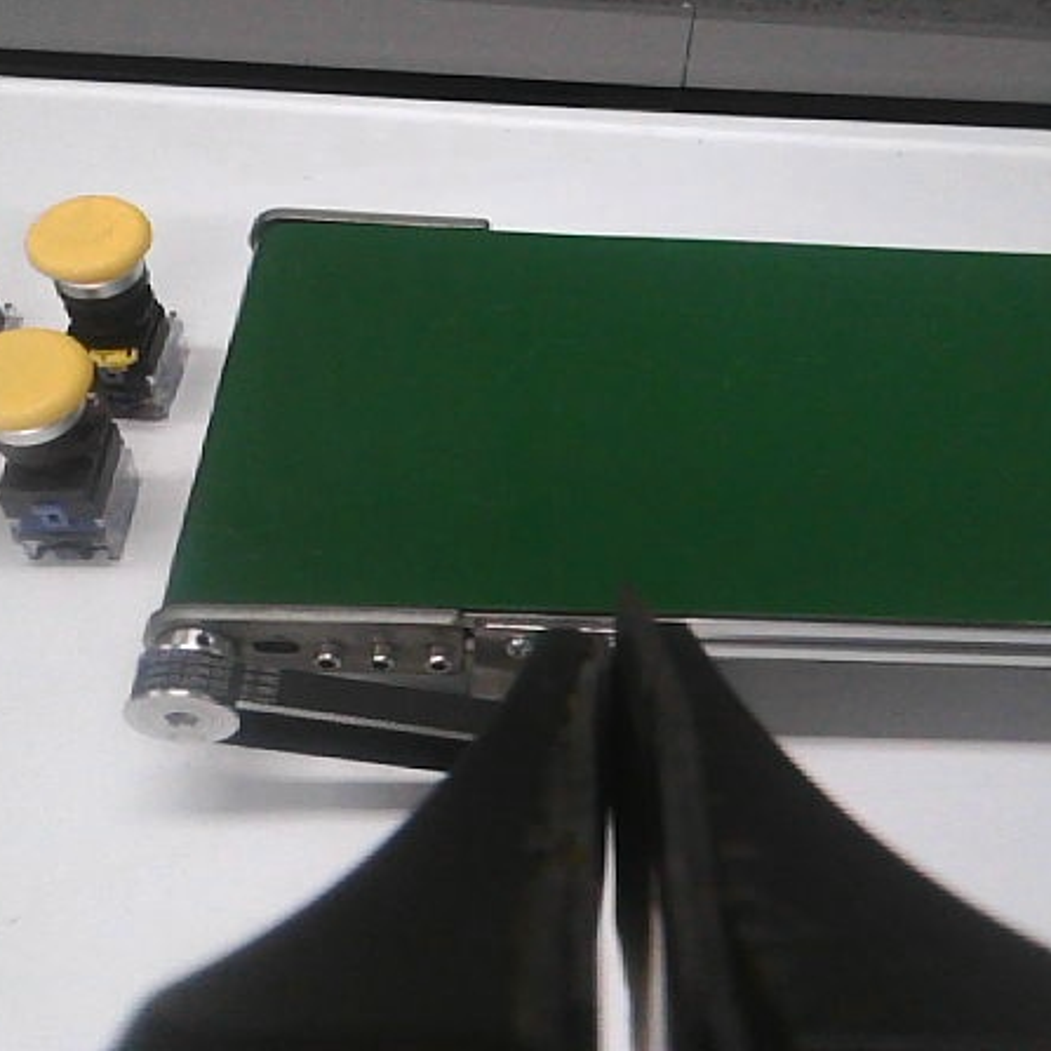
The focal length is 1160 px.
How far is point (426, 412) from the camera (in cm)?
34.7
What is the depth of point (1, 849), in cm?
32.7
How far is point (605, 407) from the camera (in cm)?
35.3
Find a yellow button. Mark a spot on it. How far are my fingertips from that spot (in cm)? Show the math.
Where the fingertips would meet: at (602, 768), depth ≈ 11.6 cm
Yellow button: at (90, 238), depth ≈ 37.6 cm
Forward = object depth - fingertip depth = 37.6 - 11.6 = 26.0 cm
Right of the fingertips ≈ -16.6 cm
Down from the fingertips ≈ -9.8 cm
Straight-line distance = sqrt(forward^2 + right^2 + down^2) = sqrt(26.0^2 + (-16.6)^2 + (-9.8)^2) = 32.4 cm
